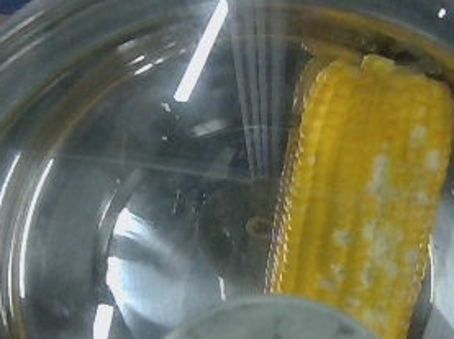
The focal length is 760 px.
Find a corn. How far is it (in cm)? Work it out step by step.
Position in the image: (367, 156)
Edge pixels: (284, 182), (433, 213)
Apparent size = sqrt((433 - 284)^2 + (213 - 182)^2) = 152 px
Actual size: about 5.2 cm
Depth = focal length * actual size / apparent size = 760 * 5.2 / 152 = 26.0 cm
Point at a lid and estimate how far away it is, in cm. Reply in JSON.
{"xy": [87, 172], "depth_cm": 28.6}
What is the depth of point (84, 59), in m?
0.217
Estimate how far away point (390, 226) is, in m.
0.244
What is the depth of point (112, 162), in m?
0.290
